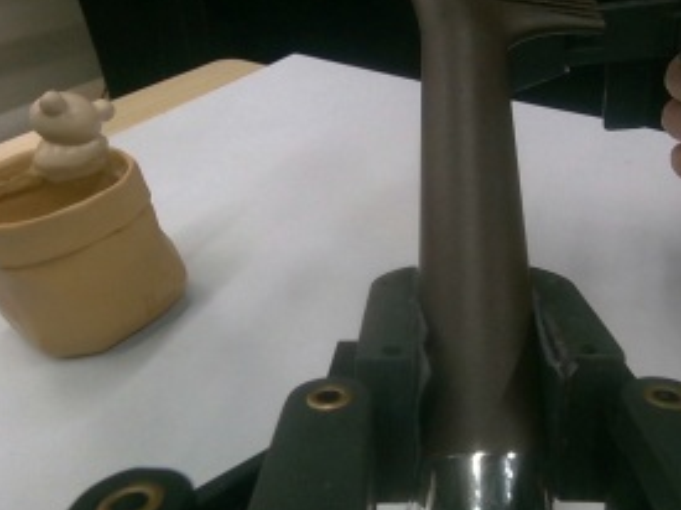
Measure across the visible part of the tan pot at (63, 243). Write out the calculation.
True size ≈ 9.7 cm
Opposite edges: (18, 156), (113, 344)
Apparent size = √((113 − 18)² + (344 − 156)²) = 211 px
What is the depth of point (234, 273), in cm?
30.8
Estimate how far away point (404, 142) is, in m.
0.450
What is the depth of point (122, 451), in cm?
21.8
